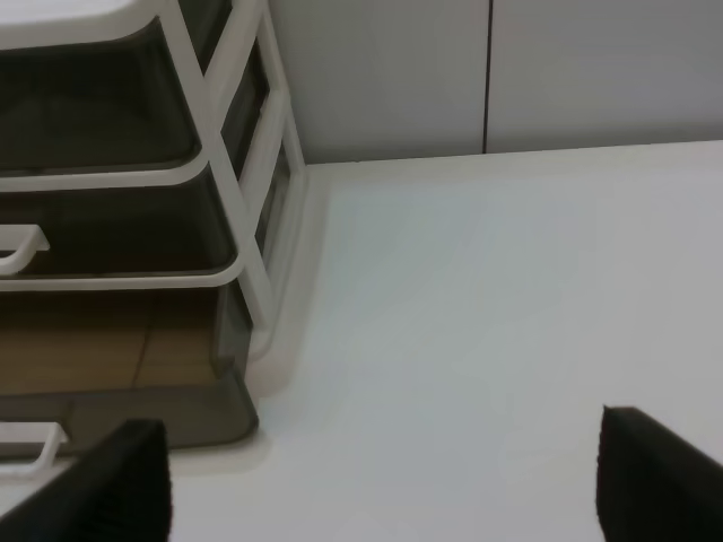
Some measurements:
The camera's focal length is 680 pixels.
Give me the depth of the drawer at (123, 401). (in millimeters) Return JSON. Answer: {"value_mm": 433}
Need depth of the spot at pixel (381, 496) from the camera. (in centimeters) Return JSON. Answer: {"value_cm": 44}
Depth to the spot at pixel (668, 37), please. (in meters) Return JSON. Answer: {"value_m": 0.59}
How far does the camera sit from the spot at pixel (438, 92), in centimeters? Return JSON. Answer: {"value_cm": 65}
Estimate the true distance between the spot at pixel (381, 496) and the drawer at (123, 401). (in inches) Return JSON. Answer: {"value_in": 7}
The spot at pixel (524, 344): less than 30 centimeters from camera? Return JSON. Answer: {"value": false}
